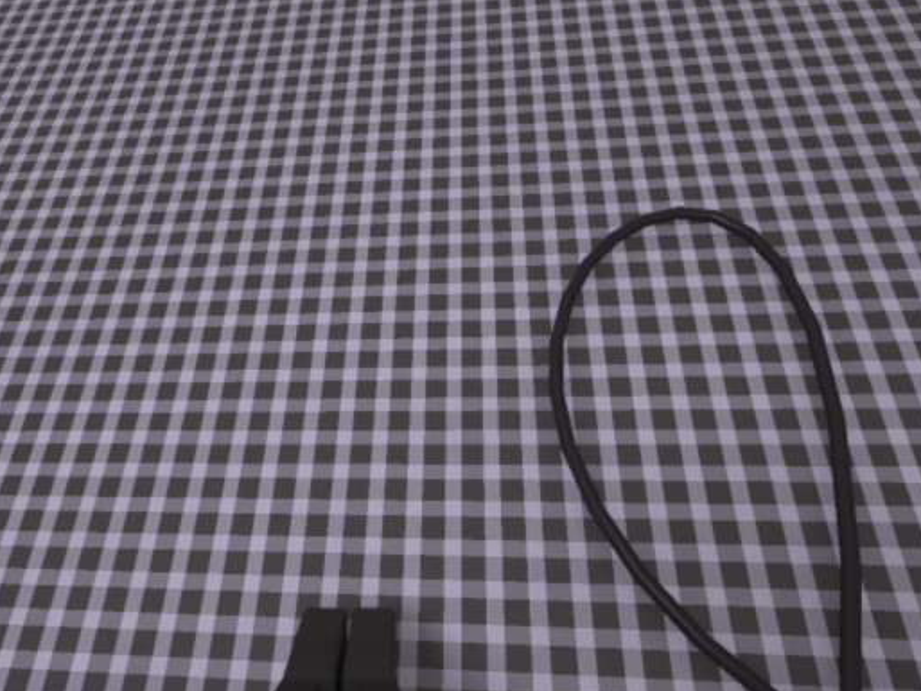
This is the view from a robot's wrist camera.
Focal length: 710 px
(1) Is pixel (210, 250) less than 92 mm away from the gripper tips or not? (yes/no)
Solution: no
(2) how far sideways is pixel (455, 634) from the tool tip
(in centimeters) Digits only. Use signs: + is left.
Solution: -2.4
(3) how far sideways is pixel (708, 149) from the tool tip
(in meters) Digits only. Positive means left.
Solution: -0.114
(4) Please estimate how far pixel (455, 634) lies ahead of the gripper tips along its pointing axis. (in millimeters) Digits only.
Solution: 10
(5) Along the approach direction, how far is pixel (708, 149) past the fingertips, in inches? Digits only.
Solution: 3.4
